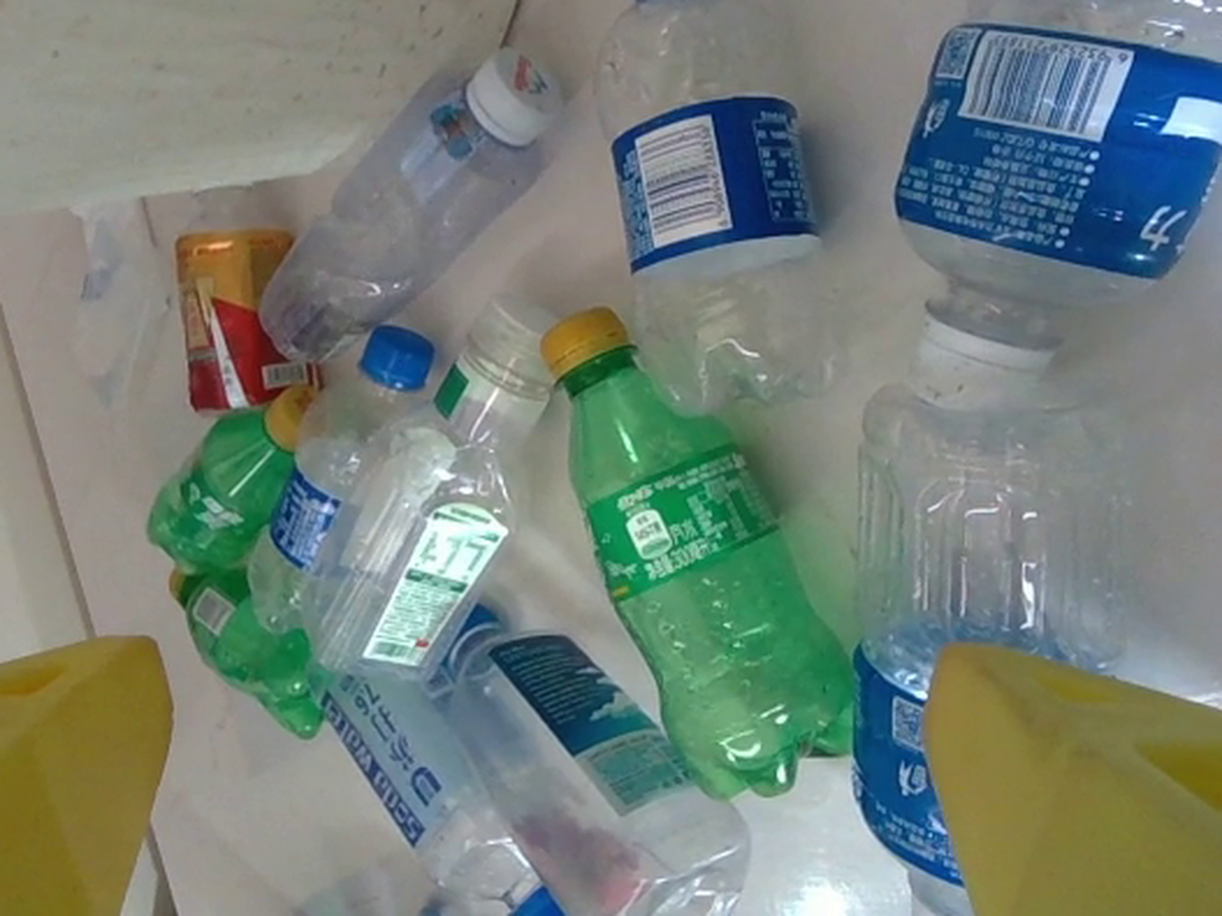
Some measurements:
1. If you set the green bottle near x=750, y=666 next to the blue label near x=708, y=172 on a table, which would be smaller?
blue label
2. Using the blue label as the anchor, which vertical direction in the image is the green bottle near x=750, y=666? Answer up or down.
down
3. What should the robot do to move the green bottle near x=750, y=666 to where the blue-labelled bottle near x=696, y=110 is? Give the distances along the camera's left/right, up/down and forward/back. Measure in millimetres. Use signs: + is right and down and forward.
(-18, -161, -14)
